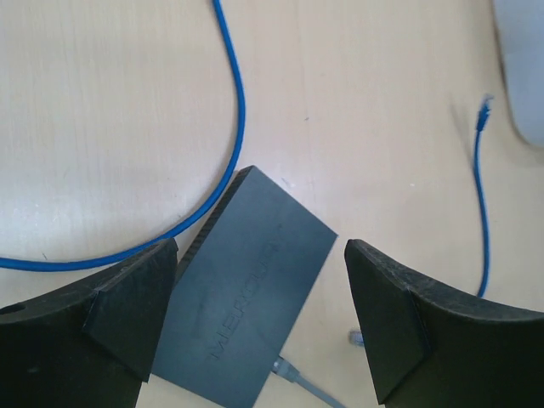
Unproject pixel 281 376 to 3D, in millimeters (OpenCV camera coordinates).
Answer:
(6, 134, 264)

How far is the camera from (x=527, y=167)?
1.670ft

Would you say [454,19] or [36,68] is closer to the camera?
[36,68]

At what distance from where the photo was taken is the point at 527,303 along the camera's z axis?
1.579 ft

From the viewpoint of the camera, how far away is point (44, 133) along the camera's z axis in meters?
0.21

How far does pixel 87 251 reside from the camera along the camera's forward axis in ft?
0.72

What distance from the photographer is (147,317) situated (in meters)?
0.12

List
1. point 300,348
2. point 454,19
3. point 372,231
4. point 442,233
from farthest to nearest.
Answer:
1. point 454,19
2. point 442,233
3. point 372,231
4. point 300,348

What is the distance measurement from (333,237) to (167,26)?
0.21 metres

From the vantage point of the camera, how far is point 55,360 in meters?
0.07

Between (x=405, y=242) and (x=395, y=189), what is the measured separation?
0.195 ft

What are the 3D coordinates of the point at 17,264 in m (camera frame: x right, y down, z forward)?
(-0.153, 0.033, 0.196)

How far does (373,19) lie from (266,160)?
0.22 meters

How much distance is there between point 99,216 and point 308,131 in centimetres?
19.1

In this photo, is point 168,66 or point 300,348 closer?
point 168,66

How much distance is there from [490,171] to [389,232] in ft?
0.72

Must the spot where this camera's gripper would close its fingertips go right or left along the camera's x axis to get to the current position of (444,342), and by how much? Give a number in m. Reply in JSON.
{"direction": "right", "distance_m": 0.040}

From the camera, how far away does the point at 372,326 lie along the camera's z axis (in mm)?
115

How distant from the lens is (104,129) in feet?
0.75

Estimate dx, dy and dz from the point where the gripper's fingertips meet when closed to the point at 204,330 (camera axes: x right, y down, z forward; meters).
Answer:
(-0.042, 0.066, 0.076)

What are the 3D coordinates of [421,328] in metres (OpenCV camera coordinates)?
(0.034, 0.028, 0.076)

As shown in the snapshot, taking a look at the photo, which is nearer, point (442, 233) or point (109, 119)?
point (109, 119)

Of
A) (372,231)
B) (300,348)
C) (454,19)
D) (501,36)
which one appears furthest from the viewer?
(501,36)

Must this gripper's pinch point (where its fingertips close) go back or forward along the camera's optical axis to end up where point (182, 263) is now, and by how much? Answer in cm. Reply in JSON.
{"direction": "forward", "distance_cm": 8.8}

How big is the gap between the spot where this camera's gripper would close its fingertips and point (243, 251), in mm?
96

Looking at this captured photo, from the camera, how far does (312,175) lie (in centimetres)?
31.1

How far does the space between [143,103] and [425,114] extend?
321mm
